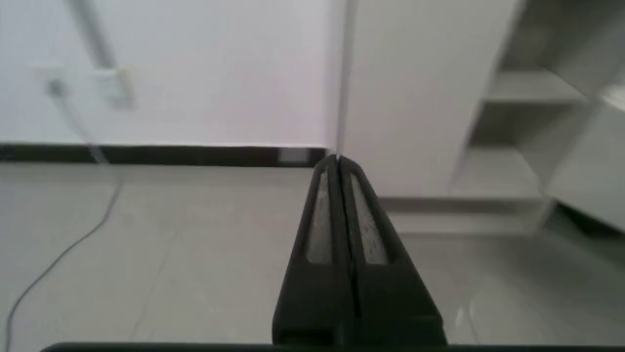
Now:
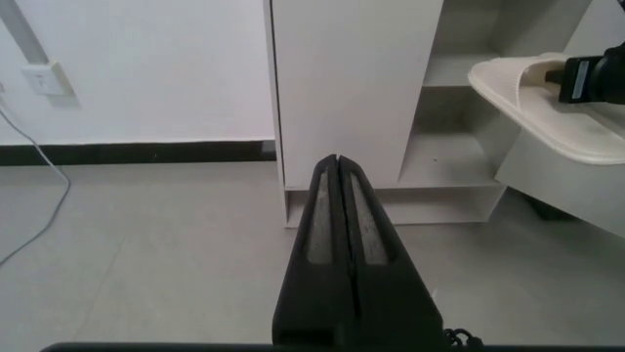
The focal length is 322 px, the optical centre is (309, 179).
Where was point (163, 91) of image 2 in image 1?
[217, 97]
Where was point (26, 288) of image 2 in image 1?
[87, 279]
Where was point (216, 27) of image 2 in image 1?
[274, 39]
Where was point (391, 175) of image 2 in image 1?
[440, 185]
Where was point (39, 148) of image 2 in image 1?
[97, 147]
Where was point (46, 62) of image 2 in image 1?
[113, 67]
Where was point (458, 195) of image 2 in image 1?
[500, 208]
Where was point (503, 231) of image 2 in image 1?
[546, 245]
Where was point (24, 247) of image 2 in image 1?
[83, 241]
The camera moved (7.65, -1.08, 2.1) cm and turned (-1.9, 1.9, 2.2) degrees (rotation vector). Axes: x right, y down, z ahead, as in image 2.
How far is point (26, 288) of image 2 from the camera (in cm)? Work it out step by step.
Match in image 1: (87, 279)
Lens distortion: small
Corrected for the turn = (87, 279) rotated by (1.9, -1.9, -2.2) degrees = (77, 278)
Shift in x = 77 - 26 = 51 px
Pixels from centre = 77 - 309 = -232 px
Depth = (focal length × move right - pixels from centre × move ahead) / shift = (322 × 7.65 - (-232) × 2.1) / 51 = (2463.3 - (-487.2)) / 51 = 2950.5 / 51 = 57.9 cm
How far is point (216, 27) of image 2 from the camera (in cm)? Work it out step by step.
Match in image 1: (274, 39)
Lens distortion: small
Corrected for the turn = (274, 39) rotated by (1.9, -1.9, -2.2) degrees = (257, 27)
Shift in x = 257 - 216 = 41 px
Pixels from centre = 257 - 309 = -52 px
Depth = (focal length × move right - pixels from centre × move ahead) / shift = (322 × 7.65 - (-52) × 2.1) / 41 = (2463.3 - (-109.2)) / 41 = 2572.5 / 41 = 62.7 cm
